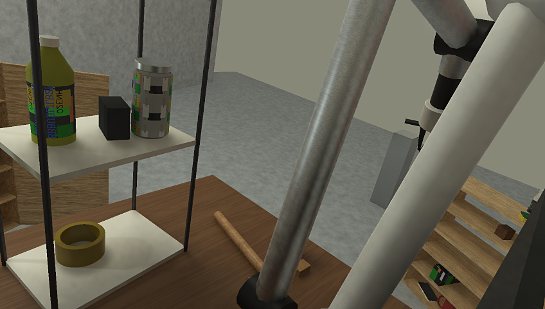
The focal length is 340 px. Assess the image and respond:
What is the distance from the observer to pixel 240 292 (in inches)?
24.46

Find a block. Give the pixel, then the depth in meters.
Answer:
(303, 268), 0.852 meters

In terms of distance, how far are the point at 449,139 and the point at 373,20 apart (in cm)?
18.0

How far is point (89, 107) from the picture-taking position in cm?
172.1

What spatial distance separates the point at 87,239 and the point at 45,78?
16.27 inches

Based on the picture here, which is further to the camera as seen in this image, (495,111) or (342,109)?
(342,109)

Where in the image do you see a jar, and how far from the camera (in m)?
(151, 98), 0.656 m

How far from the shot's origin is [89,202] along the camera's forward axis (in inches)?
76.27

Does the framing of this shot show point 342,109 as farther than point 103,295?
No

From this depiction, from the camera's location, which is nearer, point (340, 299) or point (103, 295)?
point (340, 299)

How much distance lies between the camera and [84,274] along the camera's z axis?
716 millimetres

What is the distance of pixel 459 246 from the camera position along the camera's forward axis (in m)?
1.730

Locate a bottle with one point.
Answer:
[54, 94]

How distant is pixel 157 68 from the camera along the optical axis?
2.098ft

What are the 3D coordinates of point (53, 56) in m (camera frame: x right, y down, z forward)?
(-0.350, -0.155, 0.551)

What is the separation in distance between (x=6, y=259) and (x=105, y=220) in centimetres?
21.6

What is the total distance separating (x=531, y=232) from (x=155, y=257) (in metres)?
0.716

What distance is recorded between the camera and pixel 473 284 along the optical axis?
5.568ft

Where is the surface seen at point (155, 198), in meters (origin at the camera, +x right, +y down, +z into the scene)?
(-0.350, 0.132, 1.036)

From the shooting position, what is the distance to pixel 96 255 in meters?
0.748
